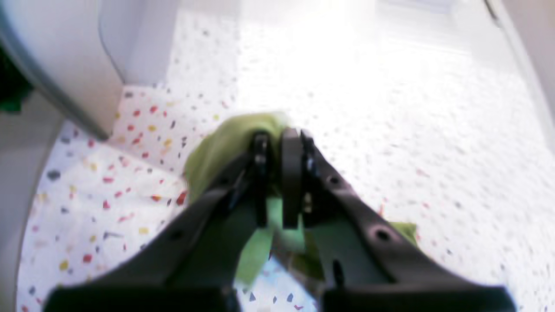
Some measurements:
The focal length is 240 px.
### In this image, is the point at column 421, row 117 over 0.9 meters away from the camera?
no

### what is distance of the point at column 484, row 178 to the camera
0.420 meters

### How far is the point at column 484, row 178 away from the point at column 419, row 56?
0.285 meters

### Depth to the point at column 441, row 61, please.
0.519 meters

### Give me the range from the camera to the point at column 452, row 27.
0.568 meters

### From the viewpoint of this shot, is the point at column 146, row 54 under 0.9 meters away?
yes

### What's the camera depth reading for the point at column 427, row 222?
0.374 meters

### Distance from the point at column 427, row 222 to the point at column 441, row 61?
0.369 meters

